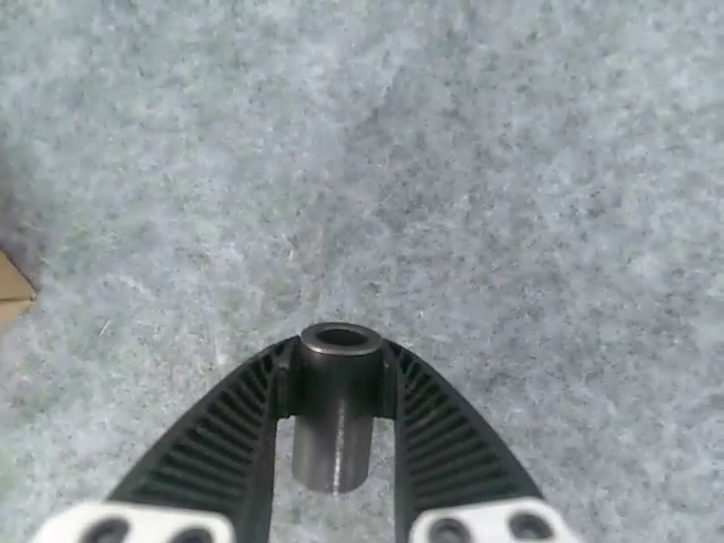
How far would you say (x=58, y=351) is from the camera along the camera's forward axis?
16.0cm

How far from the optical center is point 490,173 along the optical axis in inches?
5.75

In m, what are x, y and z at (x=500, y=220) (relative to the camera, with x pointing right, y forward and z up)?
(0.041, 0.146, 0.014)

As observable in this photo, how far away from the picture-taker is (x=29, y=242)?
159 millimetres

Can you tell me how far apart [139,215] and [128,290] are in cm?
2.3

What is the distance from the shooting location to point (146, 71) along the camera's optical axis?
153 millimetres

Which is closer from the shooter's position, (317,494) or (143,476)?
(143,476)

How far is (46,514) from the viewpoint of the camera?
0.535ft

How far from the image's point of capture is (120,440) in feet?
0.524

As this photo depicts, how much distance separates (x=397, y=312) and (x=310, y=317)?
26 millimetres

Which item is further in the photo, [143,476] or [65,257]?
[65,257]

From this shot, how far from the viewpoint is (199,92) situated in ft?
0.499

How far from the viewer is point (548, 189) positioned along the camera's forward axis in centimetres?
14.5

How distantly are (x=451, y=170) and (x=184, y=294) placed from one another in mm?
88

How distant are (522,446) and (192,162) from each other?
127 mm

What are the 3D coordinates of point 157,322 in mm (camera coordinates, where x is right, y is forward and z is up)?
(-61, 156, -16)

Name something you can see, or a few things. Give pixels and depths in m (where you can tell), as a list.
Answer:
- box (11, 285)
- dark sleeve (337, 421): 0.116 m
